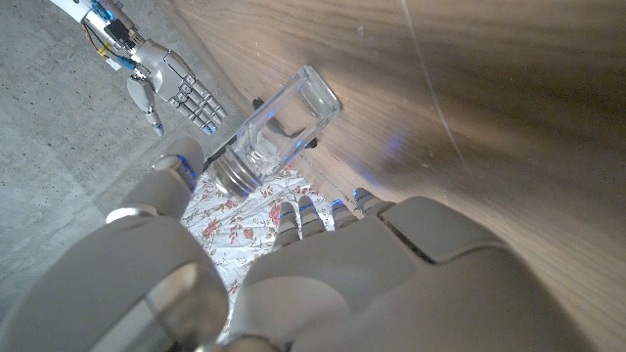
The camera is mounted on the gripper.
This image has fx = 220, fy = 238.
[request] Compute the depth of the surface at [346, 75] in camera coordinates. I need it in mm.
[reply] about 127 millimetres
[request] Please tell me the depth of the surface at [321, 144] as seen from the camera. I need it in mm.
[reply] about 274 millimetres
[request] If you measured straight from the surface at [325, 211] to the surface at [340, 125] with a ruler, what would you get (mm)?
[reply] about 516 millimetres
[request] distance from camera to the surface at [325, 211] (mm)?
[reply] about 683 millimetres
[request] Which is closer: the surface at [342, 159], the surface at [340, 125]?
[reply] the surface at [340, 125]
[request] From the camera, how far is the surface at [497, 154] (mm)?
[reply] about 82 millimetres
